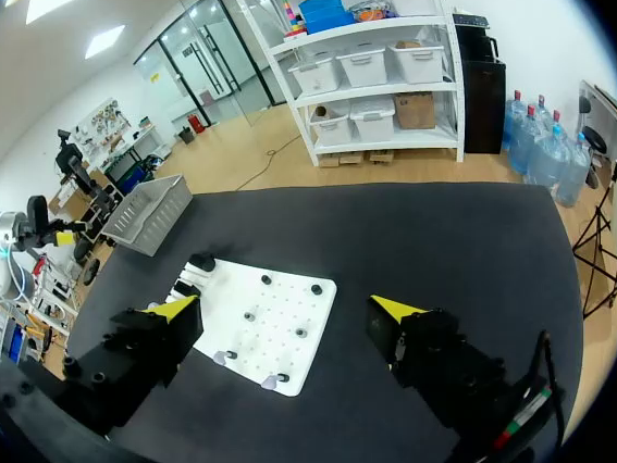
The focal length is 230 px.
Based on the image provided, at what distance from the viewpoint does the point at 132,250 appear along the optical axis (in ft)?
1.78

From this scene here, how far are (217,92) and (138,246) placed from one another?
13.218 feet

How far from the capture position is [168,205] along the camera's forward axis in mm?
513

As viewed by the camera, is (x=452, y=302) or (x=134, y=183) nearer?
(x=452, y=302)

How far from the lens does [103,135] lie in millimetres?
2652

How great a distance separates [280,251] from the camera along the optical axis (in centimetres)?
36.4

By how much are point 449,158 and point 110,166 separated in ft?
14.65

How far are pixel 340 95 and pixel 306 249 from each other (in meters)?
1.28

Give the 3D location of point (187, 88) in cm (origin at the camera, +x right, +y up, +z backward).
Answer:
(-223.0, 267.7, -325.9)

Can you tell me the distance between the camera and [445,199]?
31.5 centimetres

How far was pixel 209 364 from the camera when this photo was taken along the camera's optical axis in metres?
0.27

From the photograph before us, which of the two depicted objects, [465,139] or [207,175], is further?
[207,175]

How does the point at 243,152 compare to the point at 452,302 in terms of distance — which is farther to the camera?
the point at 243,152

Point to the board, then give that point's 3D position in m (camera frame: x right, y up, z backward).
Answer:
(273, 342), at (-0.042, -0.142, -0.265)

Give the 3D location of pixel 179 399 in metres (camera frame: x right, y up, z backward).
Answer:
(-0.189, -0.261, -0.237)

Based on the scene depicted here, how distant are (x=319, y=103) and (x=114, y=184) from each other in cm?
338.8

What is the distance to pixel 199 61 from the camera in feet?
9.29

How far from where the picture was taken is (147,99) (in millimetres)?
3288
